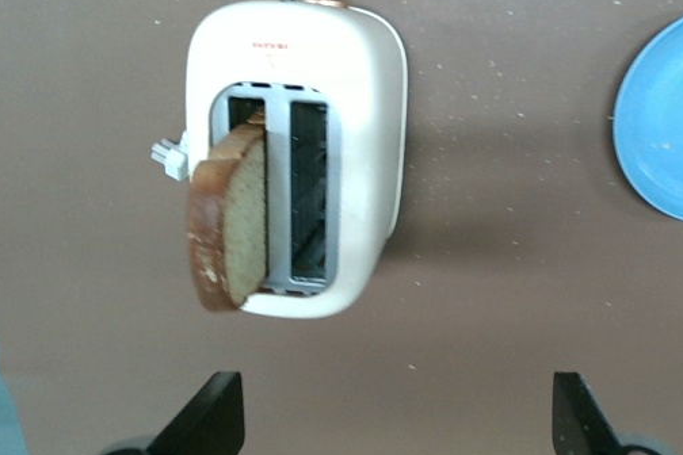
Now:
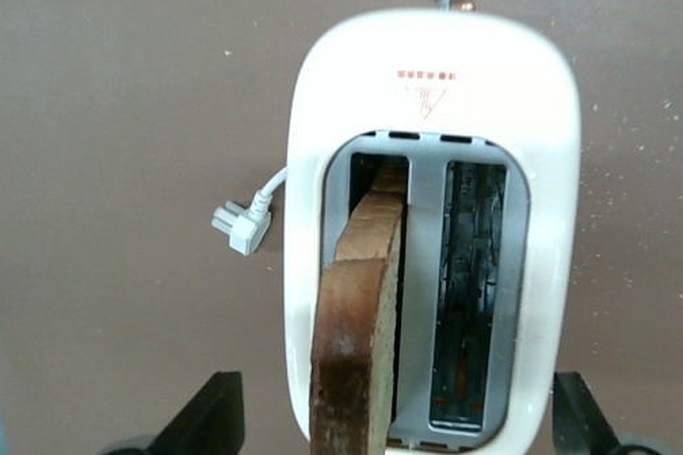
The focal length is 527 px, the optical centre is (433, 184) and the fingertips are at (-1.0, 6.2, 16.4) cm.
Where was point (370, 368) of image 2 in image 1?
[224, 218]
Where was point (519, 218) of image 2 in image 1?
[336, 139]
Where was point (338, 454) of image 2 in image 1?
[206, 267]
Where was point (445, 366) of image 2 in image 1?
[307, 245]
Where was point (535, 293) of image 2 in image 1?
[350, 188]
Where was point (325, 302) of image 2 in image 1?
[196, 180]
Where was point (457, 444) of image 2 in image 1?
[309, 291]
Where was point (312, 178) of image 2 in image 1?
[202, 114]
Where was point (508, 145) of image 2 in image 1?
[325, 91]
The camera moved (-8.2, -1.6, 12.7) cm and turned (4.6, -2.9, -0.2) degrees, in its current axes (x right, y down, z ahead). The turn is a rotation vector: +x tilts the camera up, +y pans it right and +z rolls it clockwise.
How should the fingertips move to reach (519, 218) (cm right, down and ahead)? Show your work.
In image 1: (336, 139)
Lens distortion: small
Corrected for the turn = (336, 139) rotated by (-4.6, 2.9, 0.2) degrees = (364, 181)
Parallax in x = 364 - 519 = -155 px
Pixels from centre = 364 - 433 = -69 px
Depth = (focal length * move right - pixels from centre * move ahead) / parallax = (527 * (-8.2) - (-69) * 12.7) / (-155) = (-4321.4 - (-876.3)) / (-155) = -3445.1 / (-155) = 22.2 cm
Right of the camera = (x - centre x) * depth / focal length = (519 - 433) * 22.2 / 527 = 3.6 cm
Down from the camera = (y - centre y) * depth / focal length = (218 - 184) * 22.2 / 527 = 1.4 cm
Offset = (right, down, depth) - fingertips = (3.6, 1.4, 22.2) - (-1.0, 6.2, 16.4) = (4.6, -4.8, 5.8) cm
Between the fingers? no
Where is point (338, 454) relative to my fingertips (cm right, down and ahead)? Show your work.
In image 1: (206, 267)
Lens distortion: small
Corrected for the turn = (206, 267) rotated by (-4.6, 2.9, 0.2) degrees = (233, 308)
Parallax in y = 308 - 454 = -146 px
Pixels from centre = 308 - 184 = 124 px
Depth = (focal length * move down - pixels from centre * move ahead) / parallax = (527 * (-1.6) - 124 * 12.7) / (-146) = (-843.2 - 1574.8) / (-146) = -2418 / (-146) = 16.6 cm
Right of the camera = (x - centre x) * depth / focal length = (338 - 433) * 16.6 / 527 = -3.0 cm
Down from the camera = (y - centre y) * depth / focal length = (454 - 184) * 16.6 / 527 = 8.5 cm
Offset = (right, down, depth) - fingertips = (-3.0, 8.5, 16.6) - (-1.0, 6.2, 16.4) = (-2.0, 2.3, 0.2) cm
Between the fingers? no
